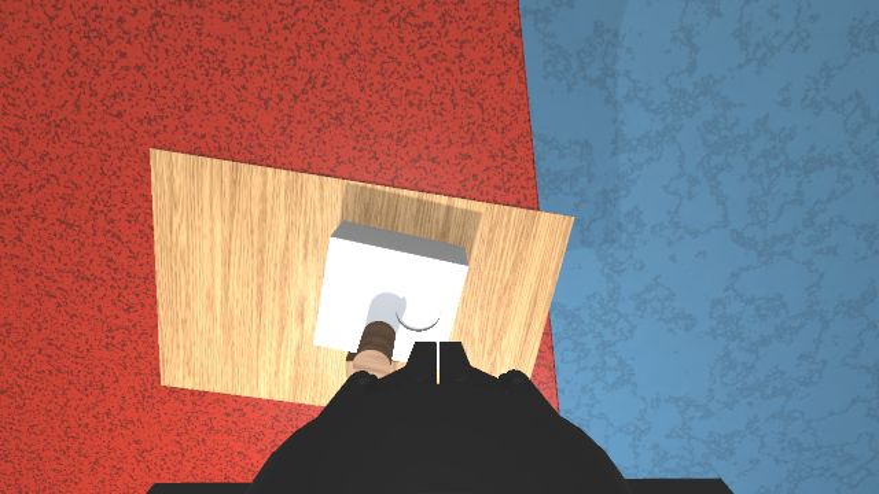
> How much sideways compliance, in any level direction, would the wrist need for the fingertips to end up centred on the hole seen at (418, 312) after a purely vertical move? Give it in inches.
4
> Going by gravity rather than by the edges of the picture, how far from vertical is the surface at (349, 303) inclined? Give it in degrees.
90
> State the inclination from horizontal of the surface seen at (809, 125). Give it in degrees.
0
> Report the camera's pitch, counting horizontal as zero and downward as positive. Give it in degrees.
72
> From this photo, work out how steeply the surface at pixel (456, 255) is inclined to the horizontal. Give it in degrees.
90
